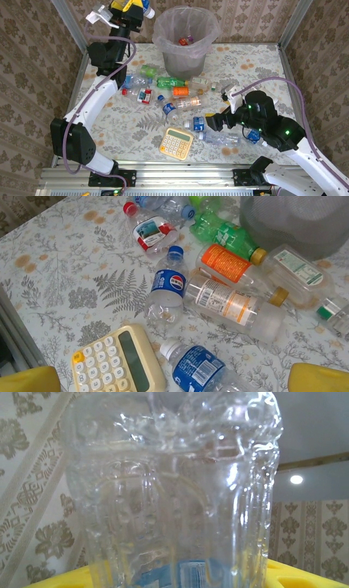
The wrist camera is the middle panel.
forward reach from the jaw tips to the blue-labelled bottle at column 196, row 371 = 15.1cm
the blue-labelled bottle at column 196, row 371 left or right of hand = right
